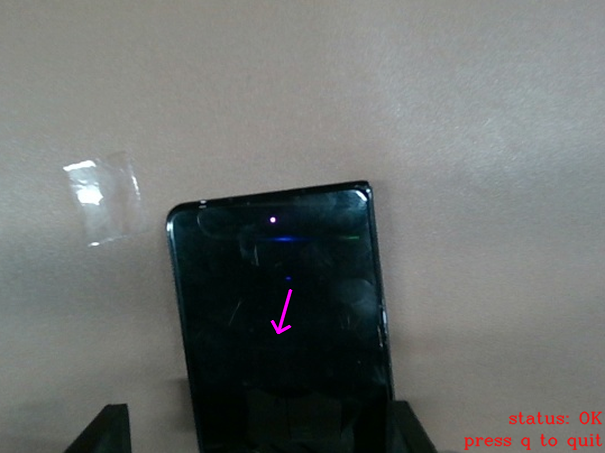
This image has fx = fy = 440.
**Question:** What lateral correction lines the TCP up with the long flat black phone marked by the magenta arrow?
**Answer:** 0.7 centimetres right

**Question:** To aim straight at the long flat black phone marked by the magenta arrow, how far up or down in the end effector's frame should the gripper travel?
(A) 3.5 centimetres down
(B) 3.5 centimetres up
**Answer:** B

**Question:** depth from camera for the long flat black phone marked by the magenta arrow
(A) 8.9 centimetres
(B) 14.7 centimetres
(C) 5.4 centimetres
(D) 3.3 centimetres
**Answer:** B

